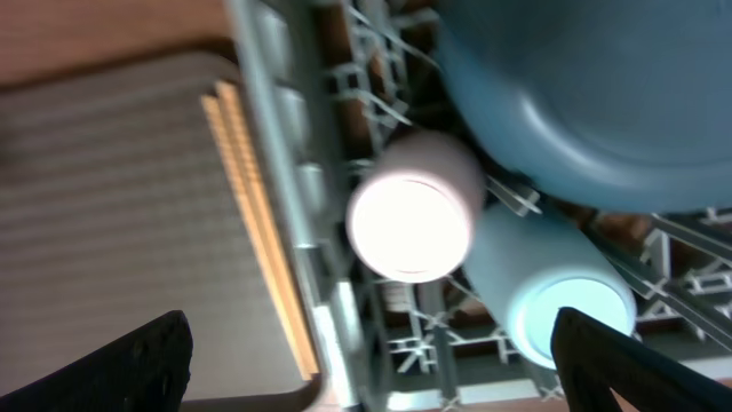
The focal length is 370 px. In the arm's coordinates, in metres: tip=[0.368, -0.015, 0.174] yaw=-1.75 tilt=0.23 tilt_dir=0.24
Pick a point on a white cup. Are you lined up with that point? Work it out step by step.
White cup: pixel (415, 205)
Where the gripper would land: (379, 244)
Gap right in the picture: about 0.016 m
Gap up in the picture: about 0.019 m
Picture right, in the arm's axes = (cos(yaw), sin(yaw)) = (cos(-1.75), sin(-1.75)) = (-0.178, -0.984)
Picture up, in the arm's axes = (-sin(yaw), cos(yaw)) = (0.984, -0.178)
Move = gap right * picture right + gap up * picture up = 0.016 * (-0.178, -0.984) + 0.019 * (0.984, -0.178) = (0.016, -0.019) m
New position = tip + move = (0.368, -0.015) + (0.016, -0.019) = (0.384, -0.034) m
Length of the move = sqrt(0.016^2 + (-0.019)^2) = 0.025 m
Lined up (within 0.02 m)? 0.025 >= 0.02, so no
